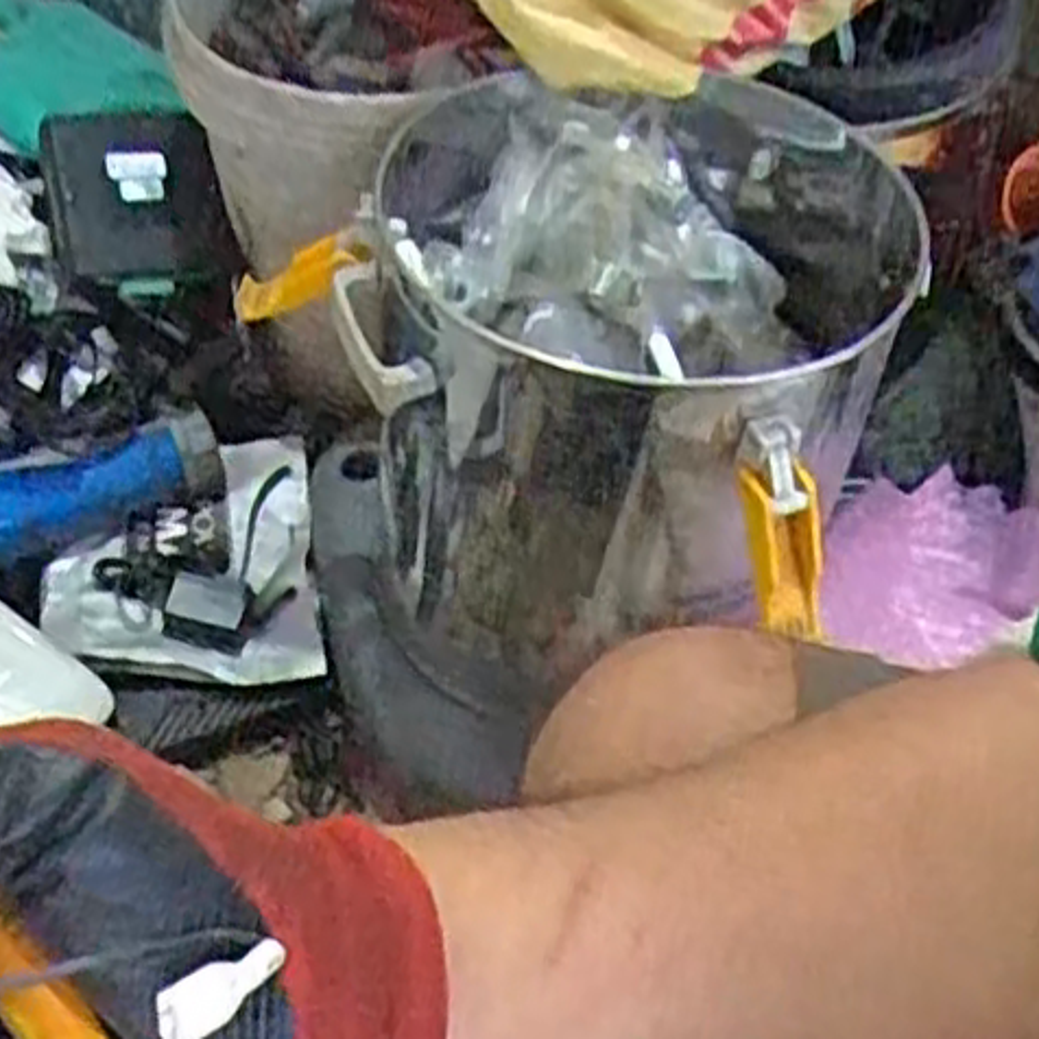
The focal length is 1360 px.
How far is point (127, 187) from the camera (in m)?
1.027
